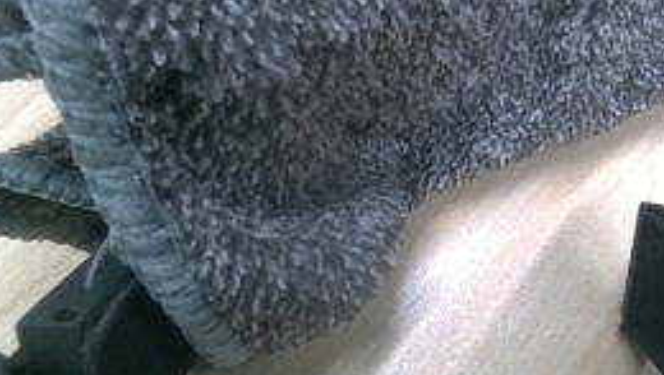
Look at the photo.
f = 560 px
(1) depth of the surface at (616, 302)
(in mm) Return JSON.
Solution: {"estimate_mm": 102}
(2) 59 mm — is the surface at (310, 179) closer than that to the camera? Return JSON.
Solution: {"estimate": false}
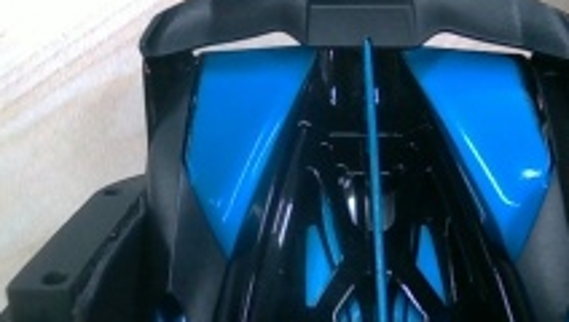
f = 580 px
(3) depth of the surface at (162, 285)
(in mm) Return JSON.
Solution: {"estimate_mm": 74}
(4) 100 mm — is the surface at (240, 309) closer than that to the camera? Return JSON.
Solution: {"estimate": true}
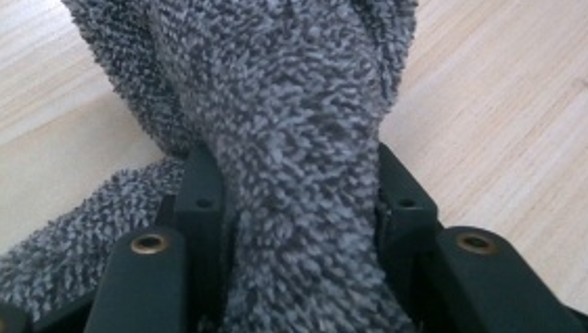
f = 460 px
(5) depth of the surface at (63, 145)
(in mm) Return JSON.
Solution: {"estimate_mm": 136}
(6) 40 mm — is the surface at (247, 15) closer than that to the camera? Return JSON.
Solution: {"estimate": false}
